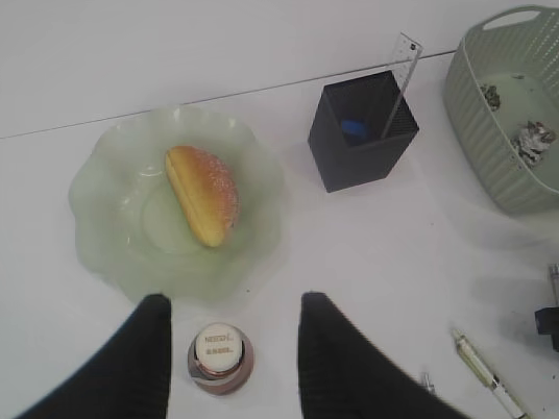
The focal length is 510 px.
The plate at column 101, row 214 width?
210 mm
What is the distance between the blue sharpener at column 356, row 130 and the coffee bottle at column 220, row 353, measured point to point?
305 mm
